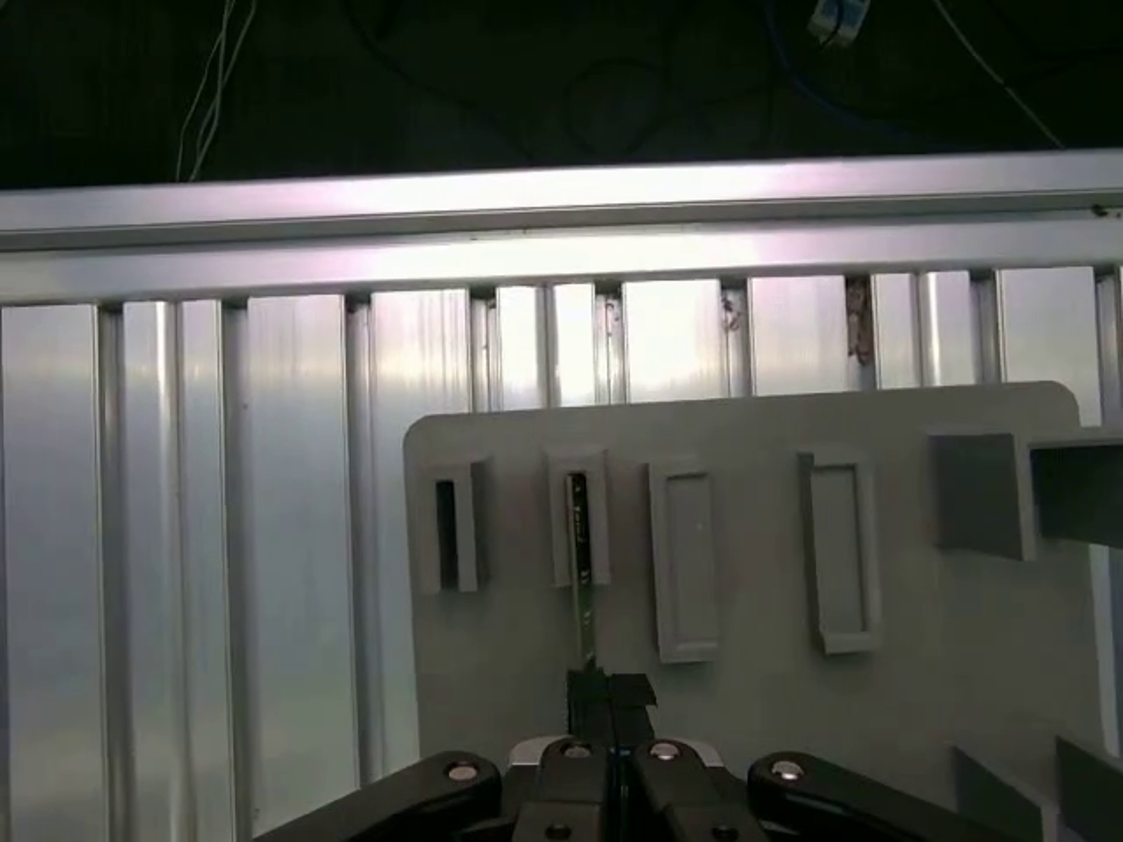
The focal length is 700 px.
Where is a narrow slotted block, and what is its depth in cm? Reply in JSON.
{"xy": [836, 478], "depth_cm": 20.3}
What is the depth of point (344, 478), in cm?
22.0
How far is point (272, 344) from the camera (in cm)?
22.2
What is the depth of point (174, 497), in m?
0.22
